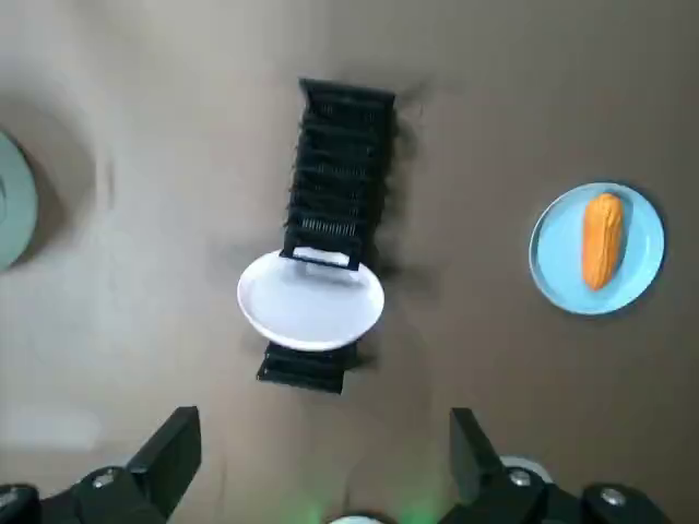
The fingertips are 46.7 cm off the table.
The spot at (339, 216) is 4.3 cm above the table.
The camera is 61.1 cm above the table.
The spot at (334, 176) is 4.3 cm above the table.
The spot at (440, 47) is 0.0 cm above the table.
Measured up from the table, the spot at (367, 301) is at 7.9 cm.
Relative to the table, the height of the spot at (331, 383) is 7.2 cm.
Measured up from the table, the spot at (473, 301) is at 0.0 cm.
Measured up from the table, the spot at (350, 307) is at 8.6 cm.
